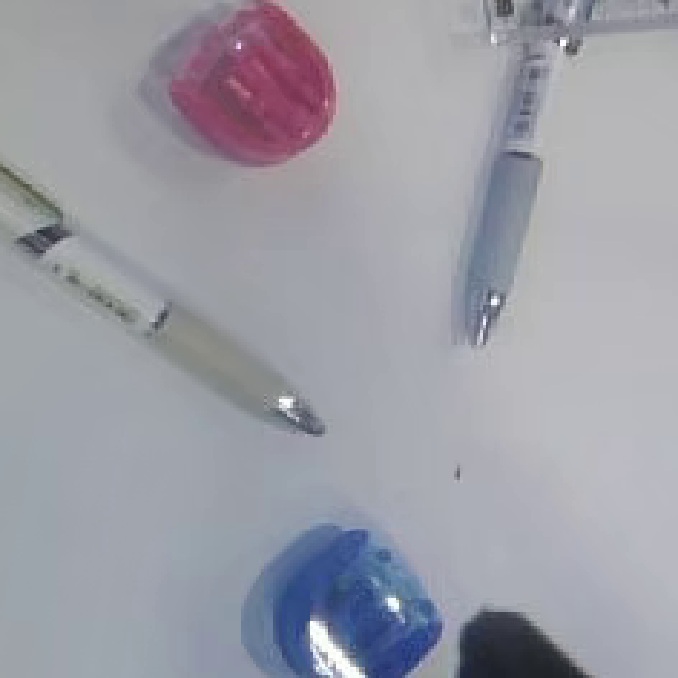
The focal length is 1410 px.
Looking through the camera, the blue pencil sharpener at (346, 607) is about 36.6 centimetres away.
In reality, the blue pencil sharpener at (346, 607) is 4.1 centimetres wide.
